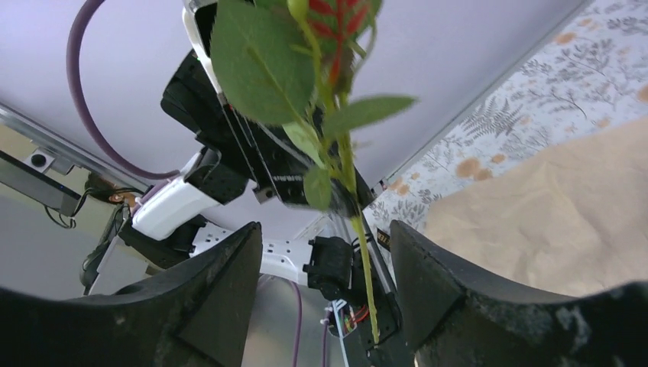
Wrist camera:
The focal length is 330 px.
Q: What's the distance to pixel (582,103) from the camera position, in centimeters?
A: 50.4 cm
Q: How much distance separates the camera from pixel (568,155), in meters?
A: 0.471 m
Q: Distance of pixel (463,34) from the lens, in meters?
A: 0.697 m
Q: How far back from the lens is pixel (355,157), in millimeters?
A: 814 mm
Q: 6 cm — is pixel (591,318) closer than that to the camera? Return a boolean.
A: True
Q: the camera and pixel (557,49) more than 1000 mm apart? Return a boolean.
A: False
